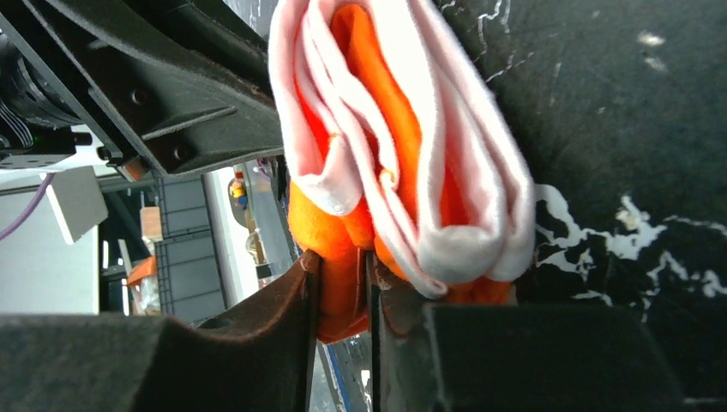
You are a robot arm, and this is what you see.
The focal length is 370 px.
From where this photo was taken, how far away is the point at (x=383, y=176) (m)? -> The depth is 0.09m.
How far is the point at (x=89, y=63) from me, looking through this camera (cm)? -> The camera is 15cm from the point at (x=89, y=63).
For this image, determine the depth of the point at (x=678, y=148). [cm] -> It's roughly 5cm from the lens.
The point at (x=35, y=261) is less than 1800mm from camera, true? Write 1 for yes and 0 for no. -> 0
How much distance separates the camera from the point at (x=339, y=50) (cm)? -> 10cm.
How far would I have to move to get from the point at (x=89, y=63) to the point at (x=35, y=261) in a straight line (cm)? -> The distance is about 365cm.
